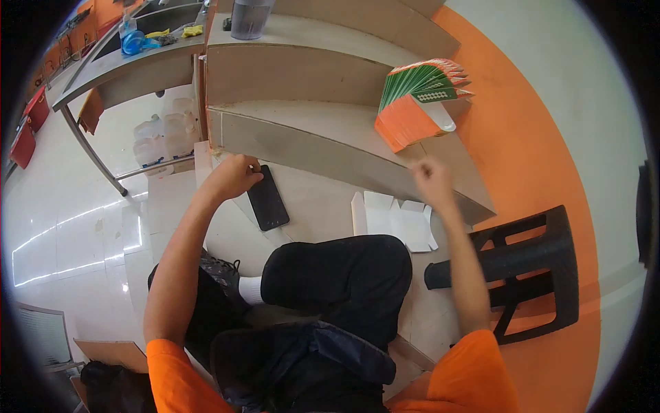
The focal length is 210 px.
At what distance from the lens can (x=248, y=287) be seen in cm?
45.6

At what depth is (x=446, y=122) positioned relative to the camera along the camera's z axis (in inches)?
17.86

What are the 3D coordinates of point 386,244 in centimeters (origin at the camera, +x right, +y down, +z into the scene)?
(11.3, 6.0, 40.9)

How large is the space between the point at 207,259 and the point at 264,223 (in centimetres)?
18.8

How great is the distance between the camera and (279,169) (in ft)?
1.798

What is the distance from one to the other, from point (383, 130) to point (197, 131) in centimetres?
88.6

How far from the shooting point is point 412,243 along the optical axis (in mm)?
623

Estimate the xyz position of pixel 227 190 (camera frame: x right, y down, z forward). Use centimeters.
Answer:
(-15.4, -3.5, 29.2)

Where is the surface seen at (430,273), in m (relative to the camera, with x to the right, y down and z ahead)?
(0.320, 0.191, 0.609)

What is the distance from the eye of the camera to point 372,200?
0.613 metres

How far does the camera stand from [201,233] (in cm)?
25.9

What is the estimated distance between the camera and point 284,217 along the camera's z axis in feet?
1.577

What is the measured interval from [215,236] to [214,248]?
0.034 metres

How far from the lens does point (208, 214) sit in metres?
0.265

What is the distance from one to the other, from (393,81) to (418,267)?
1.735 feet

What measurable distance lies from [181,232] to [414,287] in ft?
1.984

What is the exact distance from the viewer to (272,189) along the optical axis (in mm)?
498

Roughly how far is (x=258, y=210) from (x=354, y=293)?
28.1cm
